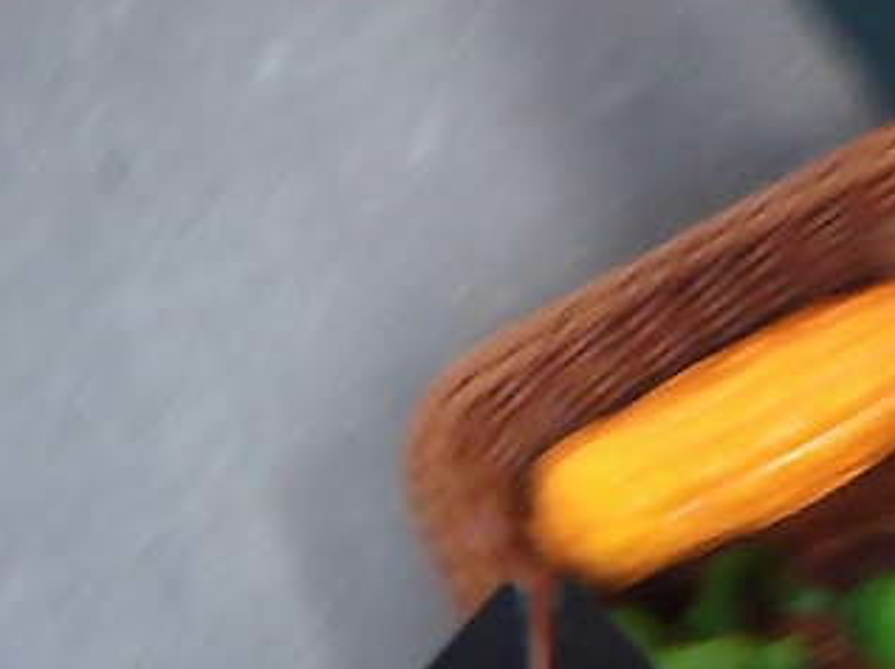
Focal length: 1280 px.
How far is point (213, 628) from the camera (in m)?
0.421
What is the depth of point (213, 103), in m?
0.515
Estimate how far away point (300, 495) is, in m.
0.432
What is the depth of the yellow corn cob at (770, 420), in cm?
33.6
